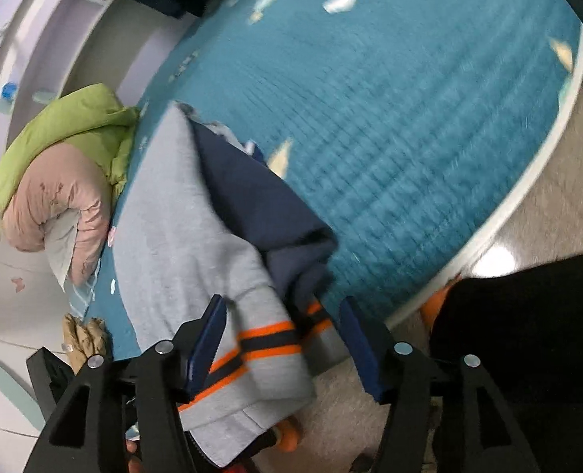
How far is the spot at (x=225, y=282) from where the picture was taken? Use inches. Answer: 5.2
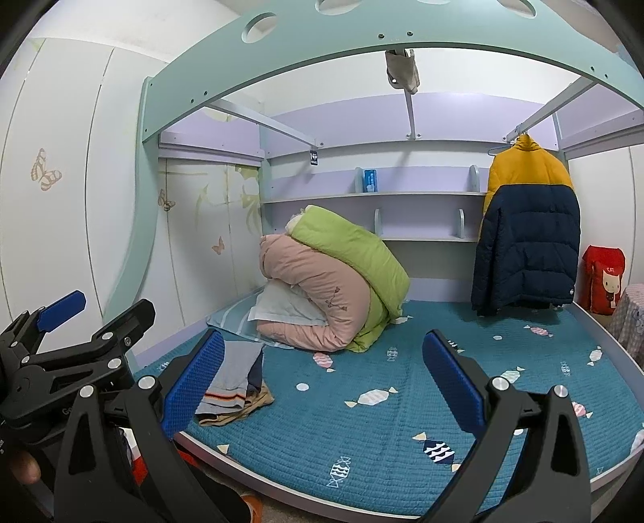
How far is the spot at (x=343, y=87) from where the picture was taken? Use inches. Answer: 49.2
